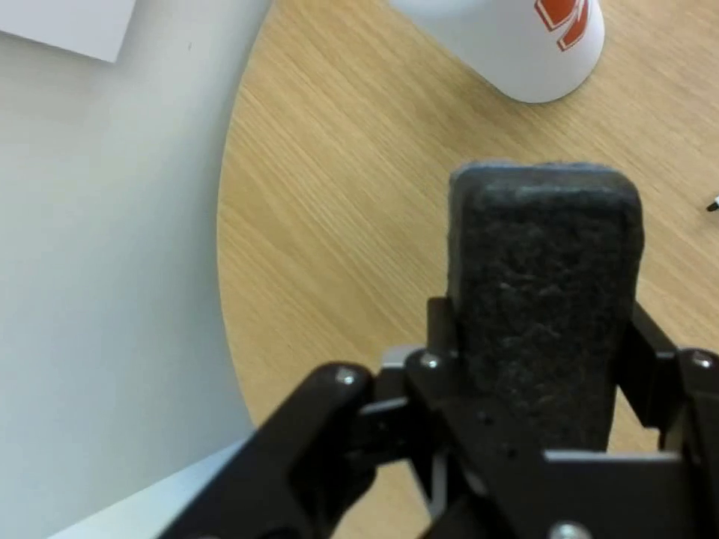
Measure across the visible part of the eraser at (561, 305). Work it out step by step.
Actual span ~ 4.8 cm
Opposite edges: (450, 303), (633, 307)
Apparent span = sqrt((633 - 450)**2 + (307 - 303)**2) = 183 px
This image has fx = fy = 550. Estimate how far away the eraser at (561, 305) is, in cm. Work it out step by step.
Distance from the camera = focal length * actual span / apparent span = 550 * 4.8 / 183 = 14.4 cm
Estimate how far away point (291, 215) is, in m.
0.515
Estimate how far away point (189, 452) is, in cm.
87.2
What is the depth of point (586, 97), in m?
0.404
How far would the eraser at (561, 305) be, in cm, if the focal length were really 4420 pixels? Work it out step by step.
Distance from the camera = focal length * actual span / apparent span = 4420 * 4.8 / 183 = 115.9 cm
